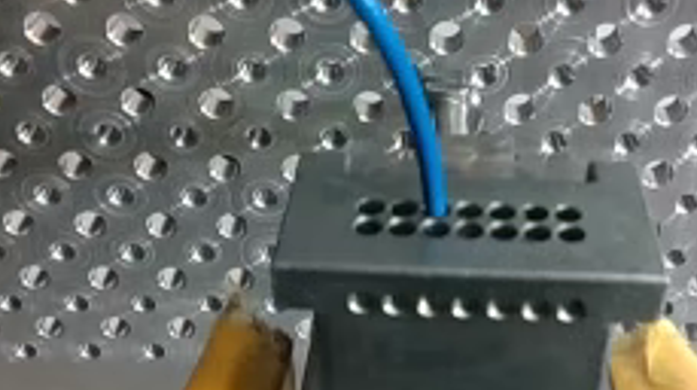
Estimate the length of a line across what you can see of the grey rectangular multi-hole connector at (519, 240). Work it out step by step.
Real size ≈ 5.1 cm
Opposite edges: (282, 235), (656, 244)
Size in the image = √((656 - 282)² + (244 - 235)²) = 374 px
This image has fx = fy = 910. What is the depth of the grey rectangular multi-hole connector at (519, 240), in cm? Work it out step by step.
Distance from the camera = focal length · real size / size in the image = 910 · 5.1 / 374 = 12.4 cm
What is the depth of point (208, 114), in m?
0.246
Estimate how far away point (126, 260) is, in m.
0.275
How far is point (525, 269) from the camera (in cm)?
12.0
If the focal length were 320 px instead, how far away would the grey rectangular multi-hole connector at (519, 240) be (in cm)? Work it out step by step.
Distance from the camera = focal length · real size / size in the image = 320 · 5.1 / 374 = 4.4 cm
